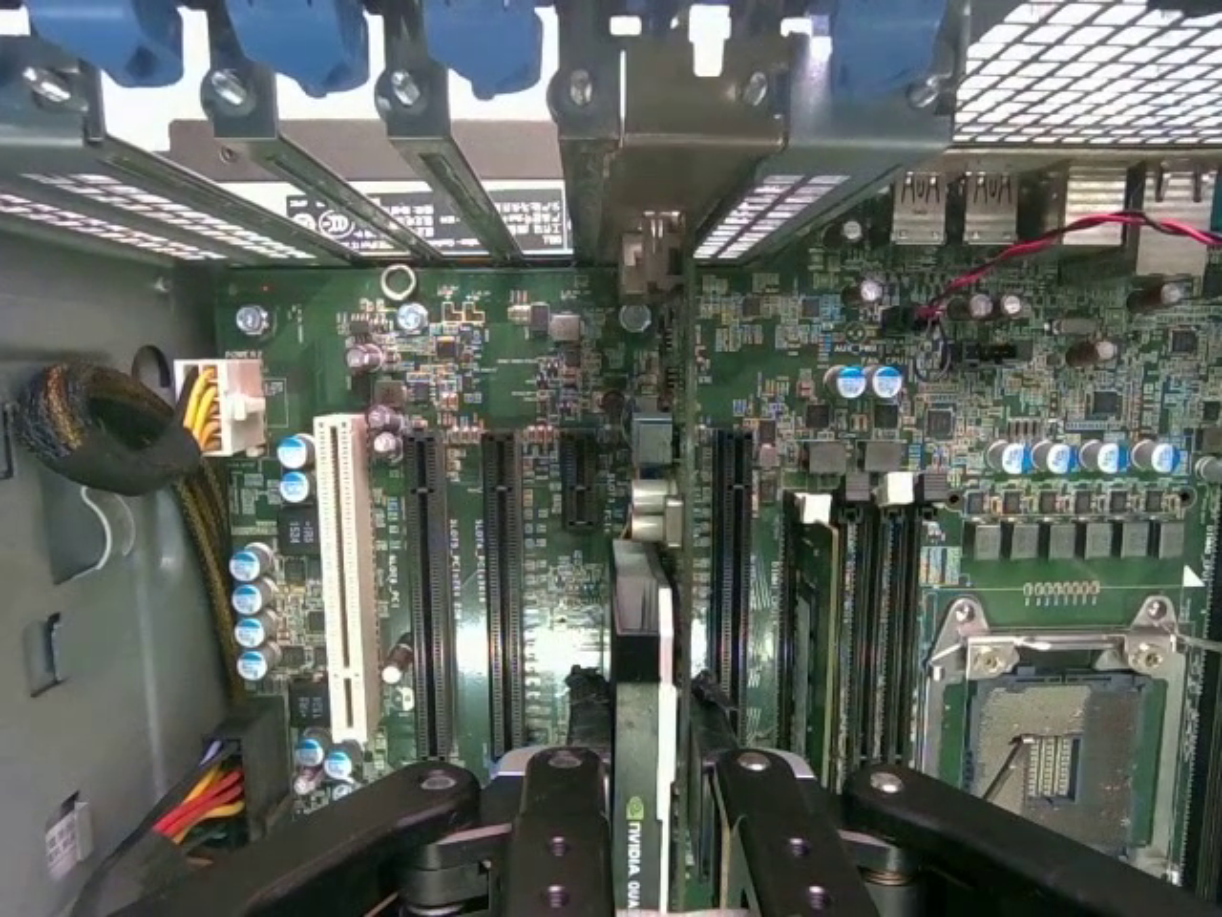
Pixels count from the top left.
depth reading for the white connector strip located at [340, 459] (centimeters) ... 18.9
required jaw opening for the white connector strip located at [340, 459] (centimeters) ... 1.2
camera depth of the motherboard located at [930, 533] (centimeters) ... 20.8
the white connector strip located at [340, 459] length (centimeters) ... 8.6
